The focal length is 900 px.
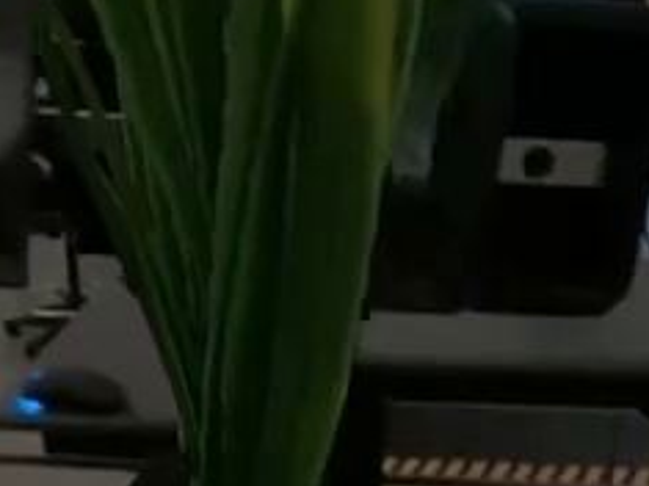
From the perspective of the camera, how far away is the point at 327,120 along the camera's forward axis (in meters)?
0.082

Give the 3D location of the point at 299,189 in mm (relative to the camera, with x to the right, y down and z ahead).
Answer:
(-3, -5, 82)

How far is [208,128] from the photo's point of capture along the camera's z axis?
88 millimetres

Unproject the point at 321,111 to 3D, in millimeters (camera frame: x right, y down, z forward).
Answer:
(-1, -11, 81)

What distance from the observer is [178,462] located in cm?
9.6

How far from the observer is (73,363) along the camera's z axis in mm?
1036

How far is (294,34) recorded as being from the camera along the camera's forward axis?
0.263 ft

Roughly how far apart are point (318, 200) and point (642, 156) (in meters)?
0.135

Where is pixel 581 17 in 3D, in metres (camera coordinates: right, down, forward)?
(0.048, -0.043, 0.194)

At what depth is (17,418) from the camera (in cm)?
93.0

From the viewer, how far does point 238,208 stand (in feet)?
0.275

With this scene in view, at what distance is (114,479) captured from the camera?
2630mm

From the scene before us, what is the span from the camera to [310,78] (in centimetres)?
8.1
